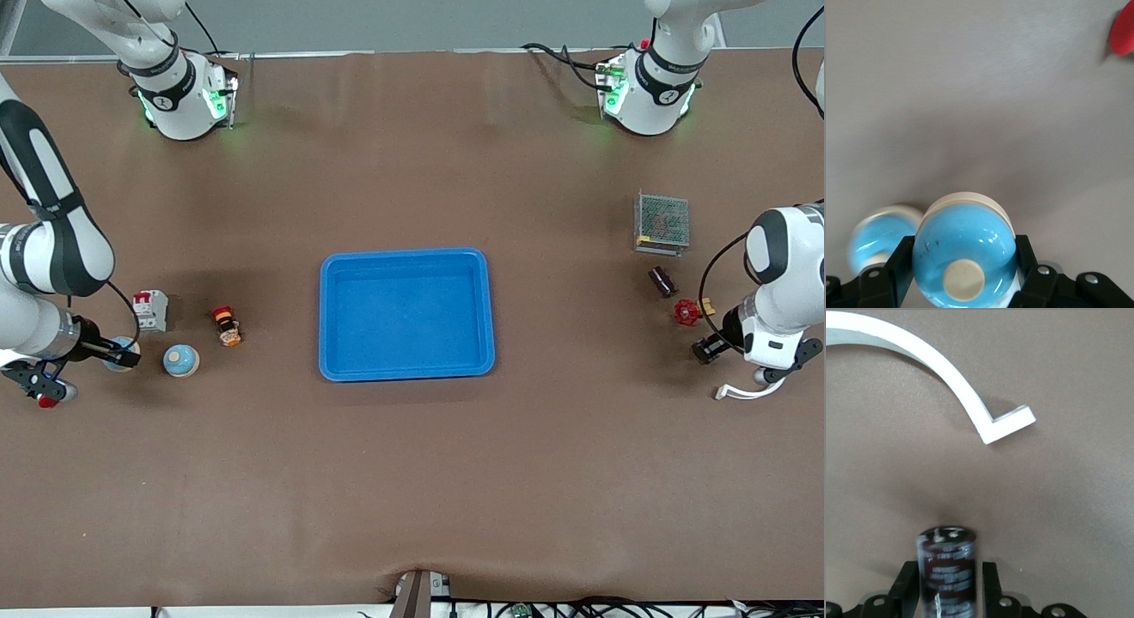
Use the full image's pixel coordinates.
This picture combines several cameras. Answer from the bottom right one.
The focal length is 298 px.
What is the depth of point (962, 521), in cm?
16.6
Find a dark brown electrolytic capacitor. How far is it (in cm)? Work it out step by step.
Position in the image: (947, 585)
Edges: (920, 580), (976, 579)
Apparent size = sqrt((976 - 920)^2 + (580 - 579)^2) = 56 px
Real size ≈ 2.8 cm
Depth = focal length * real size / apparent size = 298 * 2.8 / 56 = 14.9 cm
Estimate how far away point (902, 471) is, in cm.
16.1
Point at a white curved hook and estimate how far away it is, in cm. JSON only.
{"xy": [873, 336], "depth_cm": 13.2}
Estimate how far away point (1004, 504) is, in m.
0.165
